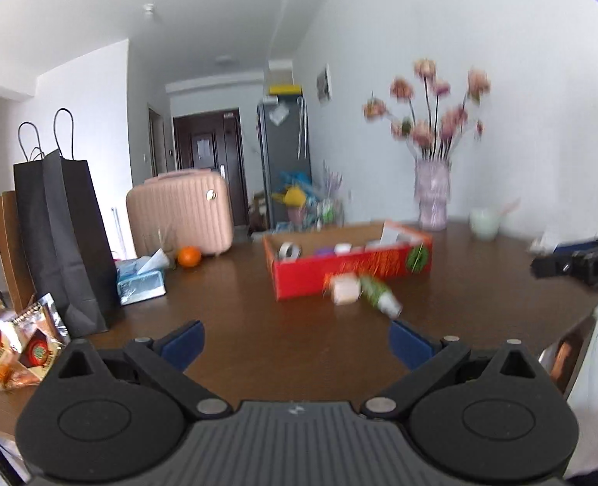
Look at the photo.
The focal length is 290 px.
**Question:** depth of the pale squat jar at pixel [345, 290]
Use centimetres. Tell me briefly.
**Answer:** 46.9 cm, roughly.

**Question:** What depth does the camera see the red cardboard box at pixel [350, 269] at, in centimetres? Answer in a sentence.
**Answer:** It's 51.4 cm away.

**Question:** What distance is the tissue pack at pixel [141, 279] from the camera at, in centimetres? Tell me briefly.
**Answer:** Looks like 52.5 cm.

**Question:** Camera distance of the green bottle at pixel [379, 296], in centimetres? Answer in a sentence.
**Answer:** It's 43.2 cm away.

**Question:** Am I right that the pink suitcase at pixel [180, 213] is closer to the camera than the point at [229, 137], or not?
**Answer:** Yep

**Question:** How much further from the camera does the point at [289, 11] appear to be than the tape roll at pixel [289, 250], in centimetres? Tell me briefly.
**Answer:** Approximately 144.1 cm.

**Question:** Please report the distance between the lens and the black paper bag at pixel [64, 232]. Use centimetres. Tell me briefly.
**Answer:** 35.7 cm.

